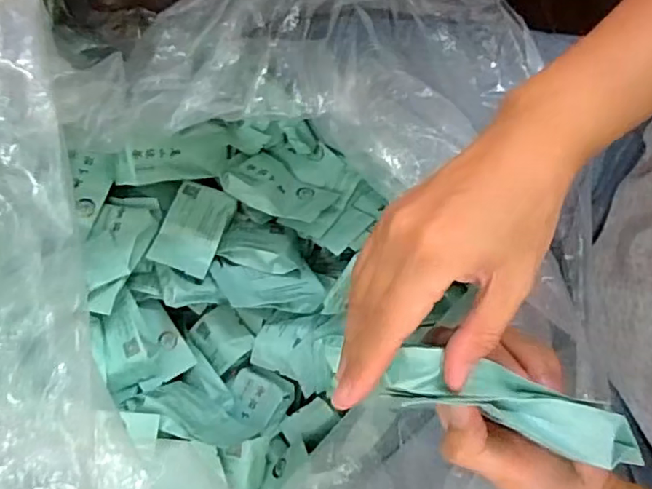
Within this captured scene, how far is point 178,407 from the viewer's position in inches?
19.48

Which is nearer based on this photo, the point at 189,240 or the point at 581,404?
the point at 581,404

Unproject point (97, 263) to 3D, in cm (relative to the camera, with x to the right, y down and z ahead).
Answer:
(-19.9, 1.7, 49.5)

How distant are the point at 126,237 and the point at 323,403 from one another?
23.8 centimetres

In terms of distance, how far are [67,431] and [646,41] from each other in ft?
1.187

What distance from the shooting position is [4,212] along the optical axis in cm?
29.1

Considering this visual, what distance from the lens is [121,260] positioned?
1.652 feet

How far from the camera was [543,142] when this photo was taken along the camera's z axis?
257 mm

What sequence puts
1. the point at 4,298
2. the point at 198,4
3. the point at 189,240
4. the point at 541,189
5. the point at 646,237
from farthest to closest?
1. the point at 189,240
2. the point at 198,4
3. the point at 646,237
4. the point at 4,298
5. the point at 541,189

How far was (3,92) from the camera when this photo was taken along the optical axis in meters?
0.306

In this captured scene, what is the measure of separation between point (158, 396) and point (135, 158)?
217 millimetres

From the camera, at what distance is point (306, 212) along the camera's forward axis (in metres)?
0.554

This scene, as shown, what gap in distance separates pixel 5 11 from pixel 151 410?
1.049 ft

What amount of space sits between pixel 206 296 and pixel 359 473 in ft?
0.671

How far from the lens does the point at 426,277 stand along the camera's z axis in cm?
24.2

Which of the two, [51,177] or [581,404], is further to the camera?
[51,177]

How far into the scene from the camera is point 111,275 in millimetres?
494

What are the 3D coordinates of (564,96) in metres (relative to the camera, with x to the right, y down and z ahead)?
(0.112, -0.069, 0.265)

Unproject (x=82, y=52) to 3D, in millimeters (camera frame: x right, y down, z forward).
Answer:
(-201, -159, 471)

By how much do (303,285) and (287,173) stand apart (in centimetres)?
11.6

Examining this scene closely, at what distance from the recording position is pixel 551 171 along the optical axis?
25.5cm

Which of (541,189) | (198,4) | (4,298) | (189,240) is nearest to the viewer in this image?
(541,189)

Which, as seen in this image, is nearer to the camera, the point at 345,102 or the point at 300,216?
the point at 345,102
